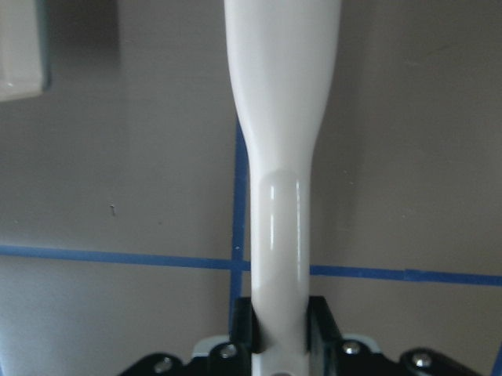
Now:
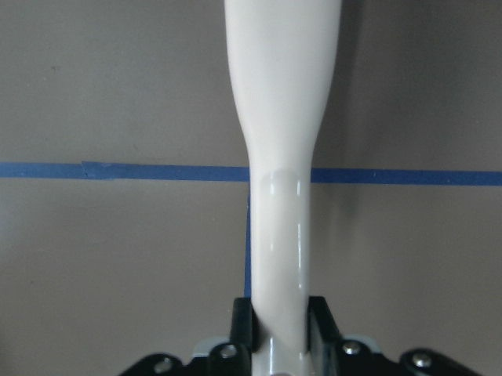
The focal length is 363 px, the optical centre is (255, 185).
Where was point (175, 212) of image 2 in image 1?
[464, 308]
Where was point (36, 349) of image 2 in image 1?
out of view
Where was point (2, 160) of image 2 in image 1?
[354, 266]
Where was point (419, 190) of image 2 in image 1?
out of view
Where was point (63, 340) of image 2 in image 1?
out of view
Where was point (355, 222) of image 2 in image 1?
out of view
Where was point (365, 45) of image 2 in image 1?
out of view
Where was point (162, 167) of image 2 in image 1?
[466, 276]
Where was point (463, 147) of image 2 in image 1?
out of view
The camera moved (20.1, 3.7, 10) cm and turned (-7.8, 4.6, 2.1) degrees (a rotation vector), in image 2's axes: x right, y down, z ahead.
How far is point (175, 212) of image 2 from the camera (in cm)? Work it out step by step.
In image 1: (464, 308)
Lens distortion: small
Without the rotation = (464, 308) rotated by (7.8, -4.6, -2.1) degrees = (424, 245)
Shift in x = 424 - 175 = 249 px
Pixels from centre = 424 - 255 = 169 px
Depth = (focal length * move right - pixels from centre * move ahead) / shift = (363 * 20.1 - 169 * 10) / 249 = (7296.3 - 1690) / 249 = 5606.3 / 249 = 22.5 cm
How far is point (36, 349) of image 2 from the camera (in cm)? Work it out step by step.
In image 1: out of view, so can't triangulate
Depth by eye ≈ 27.7 cm
